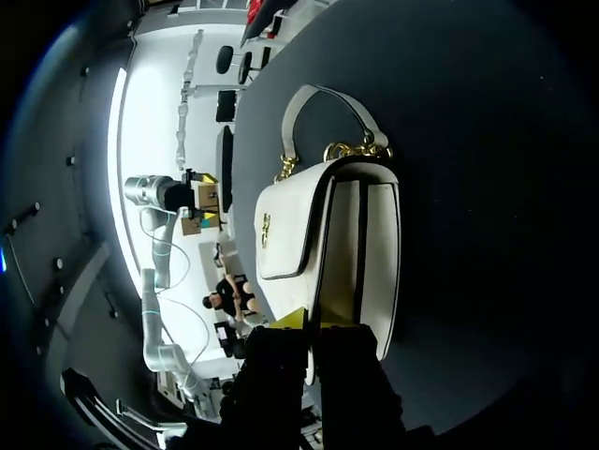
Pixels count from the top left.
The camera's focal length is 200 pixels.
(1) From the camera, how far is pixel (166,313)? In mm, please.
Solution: about 2985 mm
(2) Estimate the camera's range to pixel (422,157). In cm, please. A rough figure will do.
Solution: about 10 cm
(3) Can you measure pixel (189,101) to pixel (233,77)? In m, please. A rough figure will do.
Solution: about 0.76 m
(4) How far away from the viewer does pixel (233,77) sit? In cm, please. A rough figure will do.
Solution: about 216 cm
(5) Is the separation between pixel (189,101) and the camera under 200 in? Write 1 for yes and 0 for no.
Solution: 1
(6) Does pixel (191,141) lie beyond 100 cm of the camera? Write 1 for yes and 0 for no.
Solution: 1
